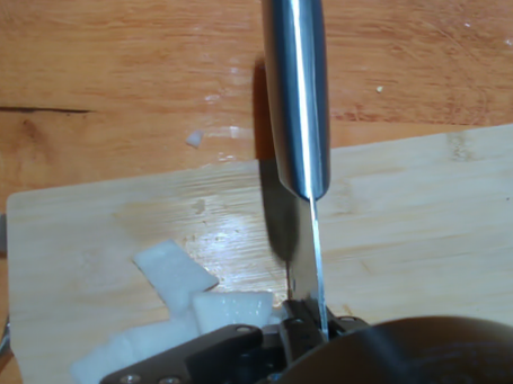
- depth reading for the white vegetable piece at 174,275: 25.4 cm.
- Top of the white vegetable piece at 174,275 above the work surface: 2.7 cm.
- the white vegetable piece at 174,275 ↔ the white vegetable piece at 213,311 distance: 3.1 cm.
